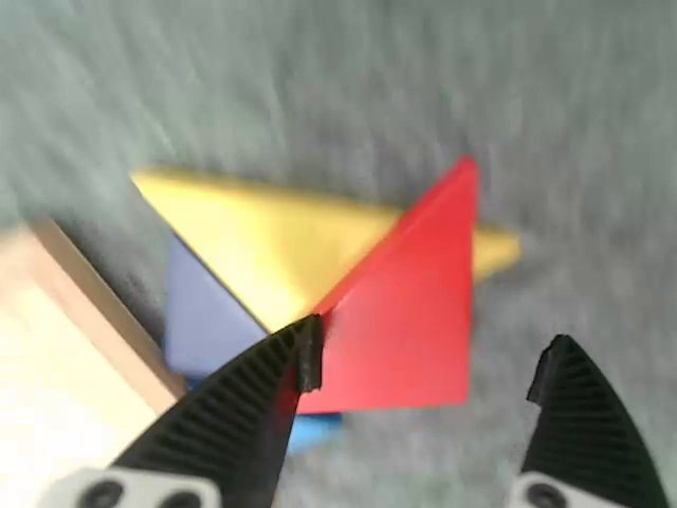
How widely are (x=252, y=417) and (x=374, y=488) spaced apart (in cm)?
9.5

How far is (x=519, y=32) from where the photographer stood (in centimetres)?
10.6

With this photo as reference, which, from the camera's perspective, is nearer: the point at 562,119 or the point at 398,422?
the point at 562,119

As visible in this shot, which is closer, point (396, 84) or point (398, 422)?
point (396, 84)

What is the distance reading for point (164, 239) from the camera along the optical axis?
13.2 cm

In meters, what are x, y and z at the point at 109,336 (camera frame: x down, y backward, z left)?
(0.023, -0.138, 0.069)

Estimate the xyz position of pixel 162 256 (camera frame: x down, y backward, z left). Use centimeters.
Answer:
(0.1, -13.4, 5.2)

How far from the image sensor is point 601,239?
0.126 meters

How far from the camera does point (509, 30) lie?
106 mm

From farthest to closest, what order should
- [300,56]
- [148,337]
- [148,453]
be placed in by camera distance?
[148,337]
[300,56]
[148,453]

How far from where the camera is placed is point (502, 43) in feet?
0.352

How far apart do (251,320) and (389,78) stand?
0.076 m

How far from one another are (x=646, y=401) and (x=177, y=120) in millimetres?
159

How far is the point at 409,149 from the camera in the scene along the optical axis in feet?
0.389

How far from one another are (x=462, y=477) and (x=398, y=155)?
0.115m

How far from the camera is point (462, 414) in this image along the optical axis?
0.501ft

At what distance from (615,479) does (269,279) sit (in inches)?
3.52

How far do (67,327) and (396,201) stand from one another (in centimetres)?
10.3

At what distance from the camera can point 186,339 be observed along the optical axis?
0.464ft

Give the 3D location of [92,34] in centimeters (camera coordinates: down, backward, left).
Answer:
(-5.0, -10.9, 5.8)

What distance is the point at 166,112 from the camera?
116 millimetres

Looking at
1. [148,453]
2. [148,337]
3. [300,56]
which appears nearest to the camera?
[148,453]
